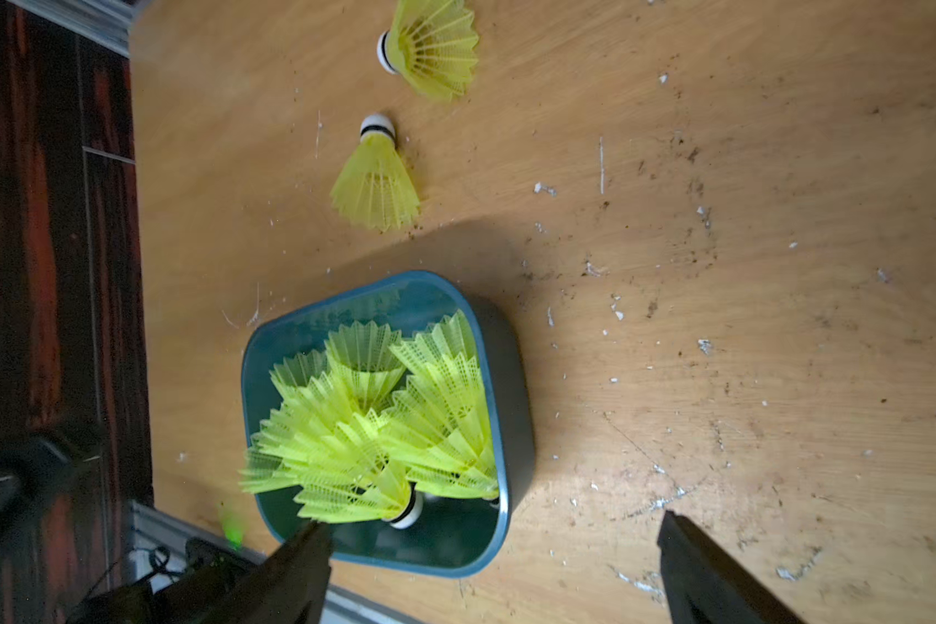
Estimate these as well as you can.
- the dark teal plastic storage box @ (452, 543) along-axis distance ahead of gripper (cm): 8.5
- the motion-blurred shuttlecock @ (363, 362) along-axis distance ahead of gripper (cm): 17.2
- the motion-blurred shuttlecock @ (363, 362) offset left or right of the jaws (cm): left by 8.9
- the dark teal plastic storage box alignment move from the tool axis (cm): left by 1.9 / down by 12.2
